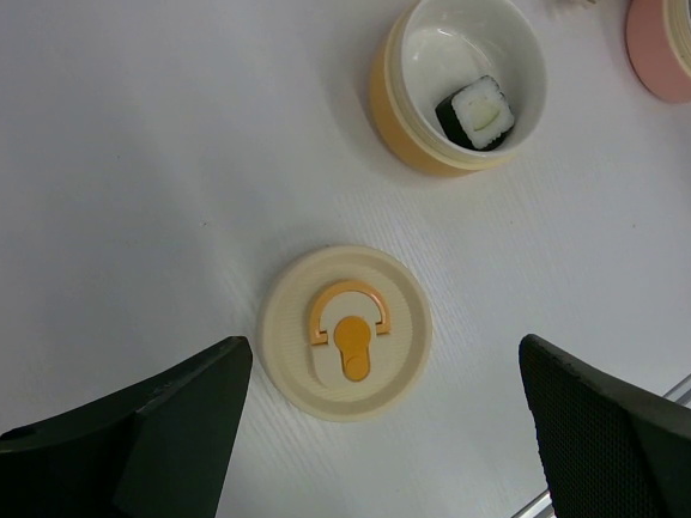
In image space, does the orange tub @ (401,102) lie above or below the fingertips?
above
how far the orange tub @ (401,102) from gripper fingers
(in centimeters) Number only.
18.7
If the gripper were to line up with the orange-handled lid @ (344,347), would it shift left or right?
left
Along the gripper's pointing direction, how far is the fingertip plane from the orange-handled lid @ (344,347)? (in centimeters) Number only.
8.2
